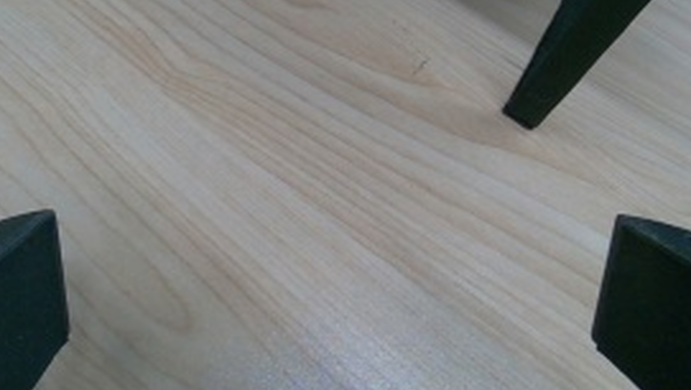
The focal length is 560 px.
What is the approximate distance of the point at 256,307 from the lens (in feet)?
0.374

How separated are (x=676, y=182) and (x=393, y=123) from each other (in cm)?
10.4

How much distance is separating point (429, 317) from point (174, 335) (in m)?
0.057

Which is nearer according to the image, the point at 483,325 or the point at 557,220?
the point at 483,325

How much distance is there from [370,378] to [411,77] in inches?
3.99

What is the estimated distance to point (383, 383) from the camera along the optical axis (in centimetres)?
11.5

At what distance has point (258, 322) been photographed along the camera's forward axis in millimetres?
112

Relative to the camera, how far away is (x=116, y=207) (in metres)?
0.115

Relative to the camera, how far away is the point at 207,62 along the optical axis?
0.498 ft

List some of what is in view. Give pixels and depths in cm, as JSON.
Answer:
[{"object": "black shelf leg", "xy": [595, 14], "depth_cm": 15.7}]

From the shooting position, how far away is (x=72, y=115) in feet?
0.408

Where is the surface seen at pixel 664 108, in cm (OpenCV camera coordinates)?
(12.1, -3.3, 22.7)

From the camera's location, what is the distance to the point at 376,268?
13.1 centimetres

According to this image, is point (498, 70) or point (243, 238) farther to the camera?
point (498, 70)

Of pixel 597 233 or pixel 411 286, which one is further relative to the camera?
pixel 597 233

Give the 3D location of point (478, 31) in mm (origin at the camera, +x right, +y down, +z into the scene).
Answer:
(49, -61, 213)

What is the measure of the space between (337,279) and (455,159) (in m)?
0.059

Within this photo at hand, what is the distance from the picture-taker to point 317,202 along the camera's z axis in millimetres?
136
